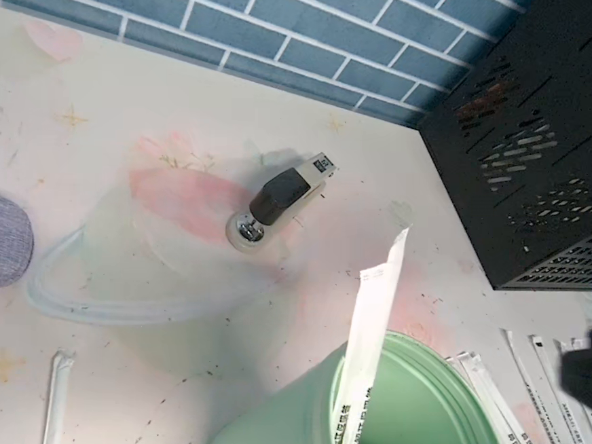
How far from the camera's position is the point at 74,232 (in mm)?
333

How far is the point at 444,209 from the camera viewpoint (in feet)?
2.081

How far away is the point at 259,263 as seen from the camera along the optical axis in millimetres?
416

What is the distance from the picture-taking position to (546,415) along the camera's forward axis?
0.520 meters

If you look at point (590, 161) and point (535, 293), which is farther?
point (535, 293)

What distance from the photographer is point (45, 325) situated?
0.943ft

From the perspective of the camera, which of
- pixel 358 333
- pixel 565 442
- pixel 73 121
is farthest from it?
pixel 565 442

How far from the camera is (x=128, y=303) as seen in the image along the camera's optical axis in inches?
12.89

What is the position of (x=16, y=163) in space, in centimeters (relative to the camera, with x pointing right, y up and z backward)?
(-22.0, 4.2, -33.8)

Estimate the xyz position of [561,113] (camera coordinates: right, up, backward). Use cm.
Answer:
(28.6, 10.8, -55.5)

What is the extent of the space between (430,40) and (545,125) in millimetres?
172

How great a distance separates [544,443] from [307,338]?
295 millimetres

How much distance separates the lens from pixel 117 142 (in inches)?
15.83

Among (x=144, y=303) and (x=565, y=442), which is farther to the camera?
(x=565, y=442)

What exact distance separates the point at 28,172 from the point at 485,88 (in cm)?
54.5

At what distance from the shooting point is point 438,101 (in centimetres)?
72.4

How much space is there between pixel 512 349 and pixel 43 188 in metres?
0.521

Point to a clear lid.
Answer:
[153, 261]
